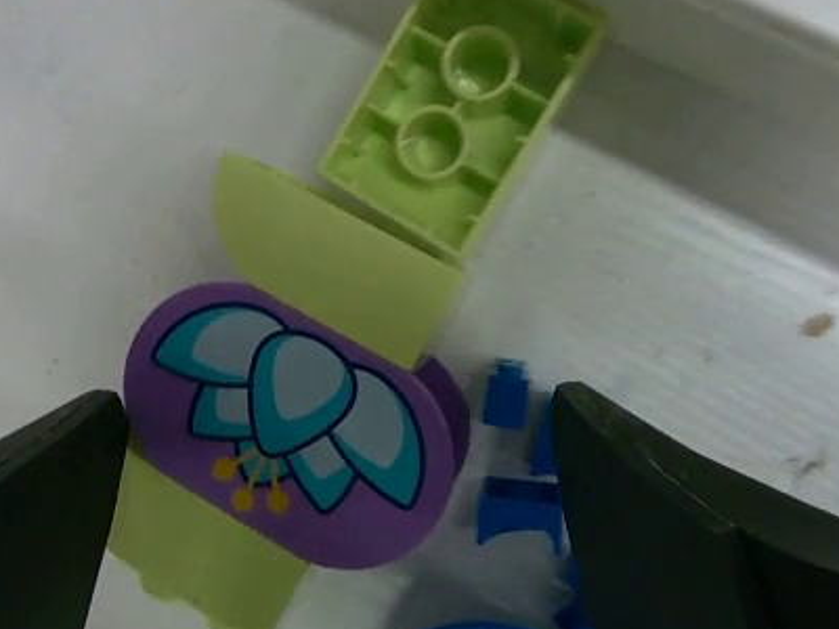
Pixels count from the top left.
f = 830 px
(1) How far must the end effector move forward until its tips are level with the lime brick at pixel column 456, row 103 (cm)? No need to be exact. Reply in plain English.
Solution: For the fingertips to be even with the lime brick at pixel column 456, row 103, the arm must advance 4 cm.
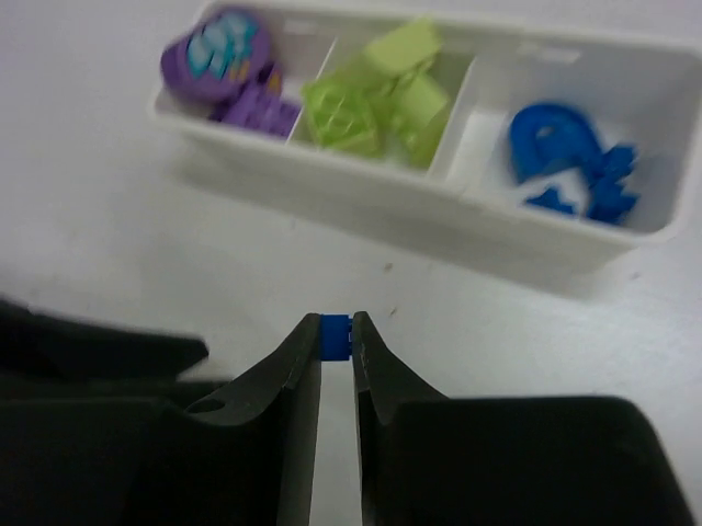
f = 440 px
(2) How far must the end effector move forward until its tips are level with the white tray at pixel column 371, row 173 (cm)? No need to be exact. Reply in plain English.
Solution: For the fingertips to be even with the white tray at pixel column 371, row 173, the arm must advance 8 cm.
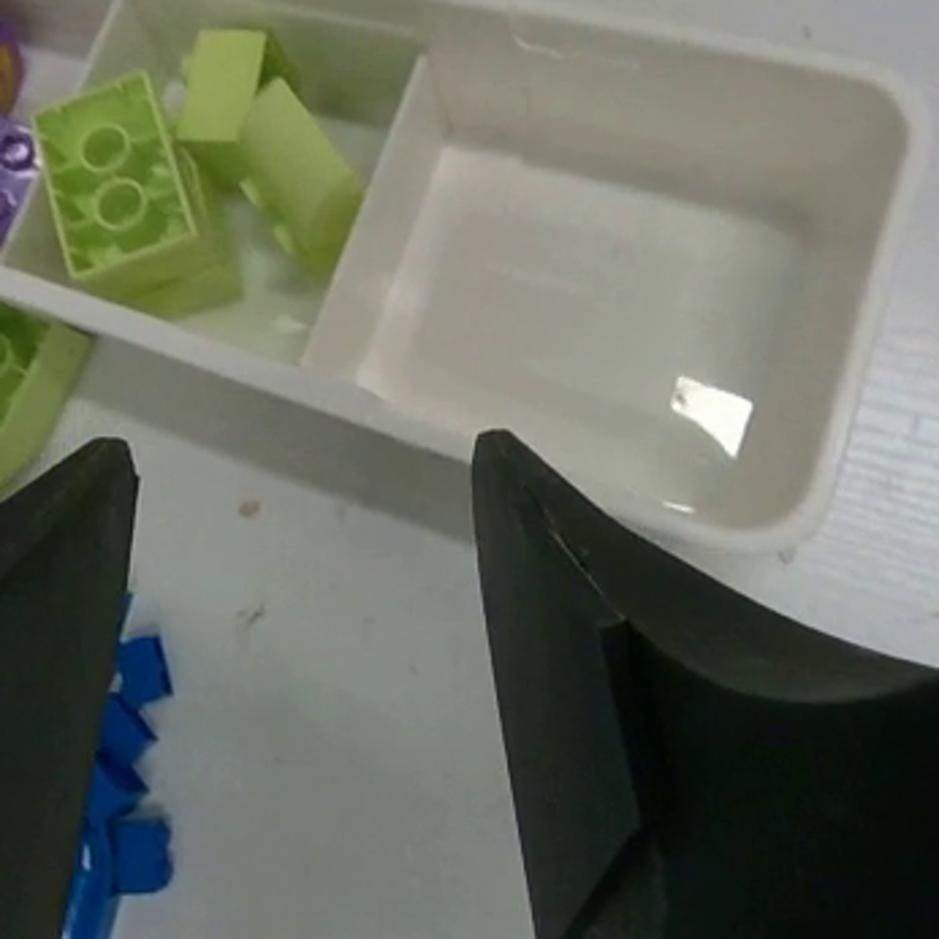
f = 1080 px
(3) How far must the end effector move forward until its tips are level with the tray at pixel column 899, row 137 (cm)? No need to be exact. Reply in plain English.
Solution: For the fingertips to be even with the tray at pixel column 899, row 137, the arm must advance 7 cm.
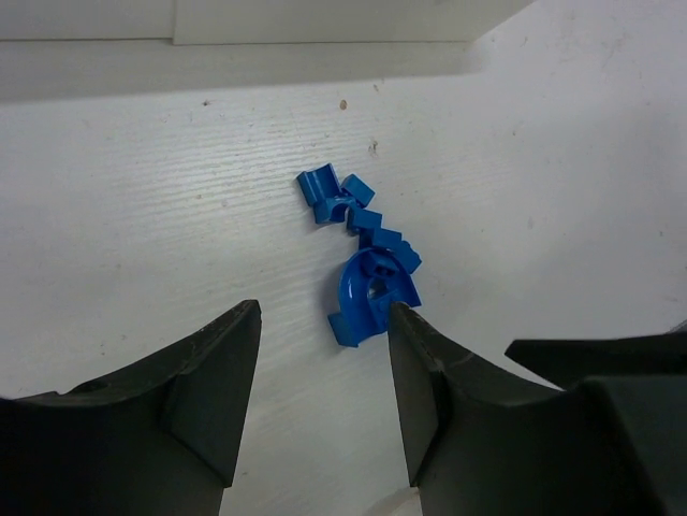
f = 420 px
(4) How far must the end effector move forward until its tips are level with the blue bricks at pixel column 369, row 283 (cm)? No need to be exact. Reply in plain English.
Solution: For the fingertips to be even with the blue bricks at pixel column 369, row 283, the arm must advance 4 cm.
